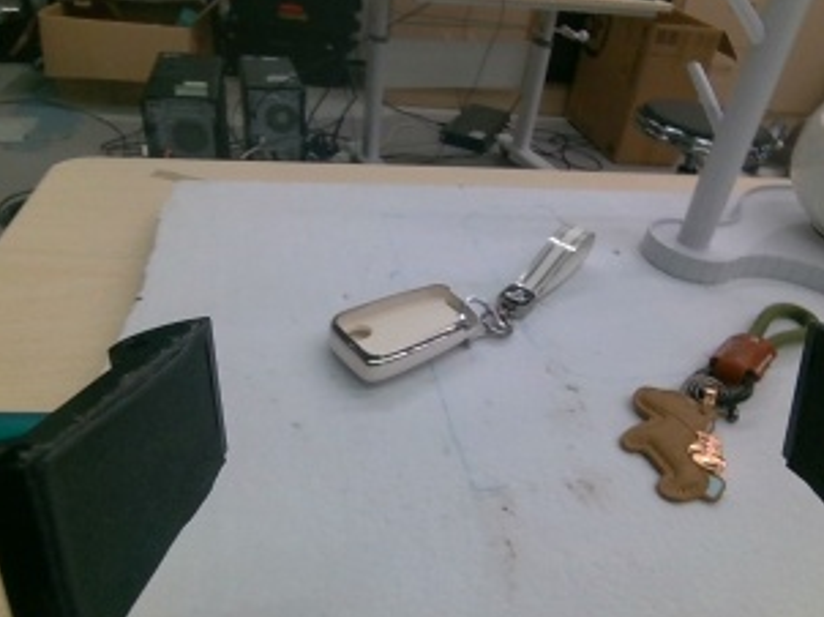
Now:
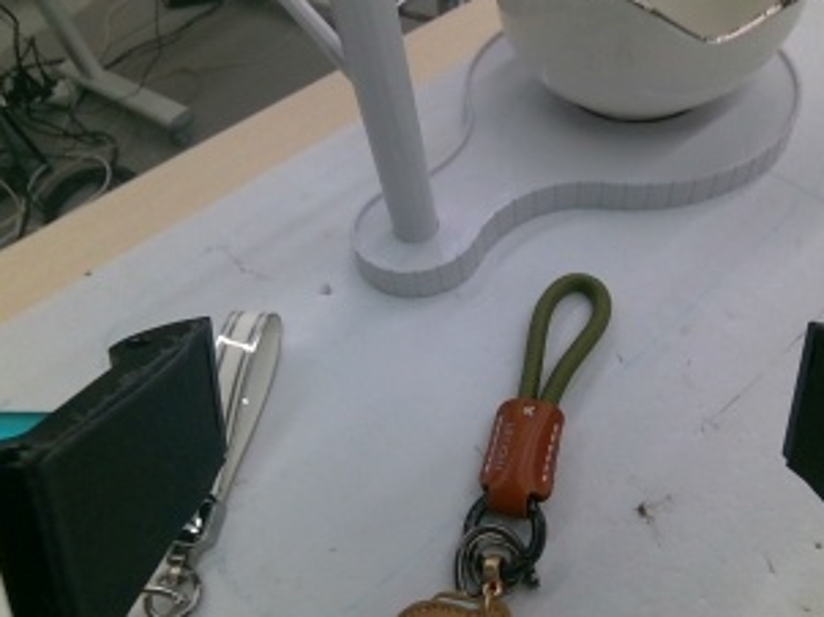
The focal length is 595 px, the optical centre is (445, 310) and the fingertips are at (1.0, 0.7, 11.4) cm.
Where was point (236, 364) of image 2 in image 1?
[559, 253]
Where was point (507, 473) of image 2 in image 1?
[733, 358]
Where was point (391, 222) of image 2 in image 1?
[679, 233]
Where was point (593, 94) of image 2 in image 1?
out of view
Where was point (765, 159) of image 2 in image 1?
out of view
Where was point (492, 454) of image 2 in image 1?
[724, 347]
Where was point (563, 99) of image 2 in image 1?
[811, 232]
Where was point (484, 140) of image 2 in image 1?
[748, 226]
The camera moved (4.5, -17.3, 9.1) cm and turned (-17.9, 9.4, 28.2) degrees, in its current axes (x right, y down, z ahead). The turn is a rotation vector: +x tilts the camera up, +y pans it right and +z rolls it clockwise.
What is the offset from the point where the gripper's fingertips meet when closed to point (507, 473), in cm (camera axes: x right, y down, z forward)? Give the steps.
Match in image 1: (733, 358)
Lens distortion: small
Corrected for the turn = (733, 358) rotated by (17.9, -9.4, -28.2) degrees = (580, 60)
Shift in y = 60 - 473 = -413 px
Pixels from centre = 60 - 310 = -250 px
Depth = (focal length * move down - pixels from centre * move ahead) / shift = (595 * (-17.3) - (-250) * 9.1) / (-413) = (-10293.5 - (-2275)) / (-413) = -8018.5 / (-413) = 19.4 cm
Right of the camera = (x - centre x) * depth / focal length = (507 - 445) * 19.4 / 595 = 2.0 cm
Down from the camera = (y - centre y) * depth / focal length = (473 - 310) * 19.4 / 595 = 5.3 cm
From the fingertips = (right, down, depth) - fingertips = (2.0, 5.3, 19.4) - (1.0, 0.7, 11.4) = (1.0, 4.6, 8.0) cm
Between the fingers? no
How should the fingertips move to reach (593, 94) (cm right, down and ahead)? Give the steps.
Match in image 1: out of view, so can't triangulate
Depth: about 26.0 cm
Right of the camera = (x - centre x) * depth / focal length = (593 - 445) * 26.0 / 595 = 6.5 cm
Down from the camera = (y - centre y) * depth / focal length = (94 - 310) * 26.0 / 595 = -9.4 cm
From the fingertips = (right, down, depth) - fingertips = (6.5, -9.4, 26.0) - (1.0, 0.7, 11.4) = (5.5, -10.1, 14.6) cm
Between the fingers? no
